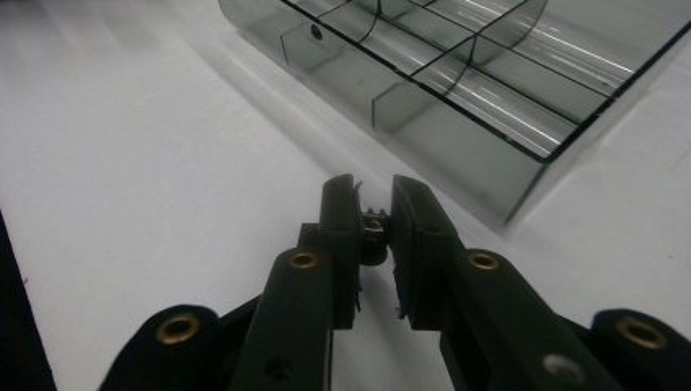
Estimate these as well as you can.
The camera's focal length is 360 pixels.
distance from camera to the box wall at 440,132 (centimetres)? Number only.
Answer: 10.8
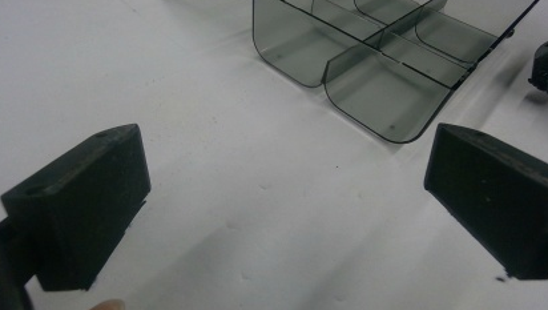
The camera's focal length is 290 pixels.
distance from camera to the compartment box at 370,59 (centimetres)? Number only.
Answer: 14.0
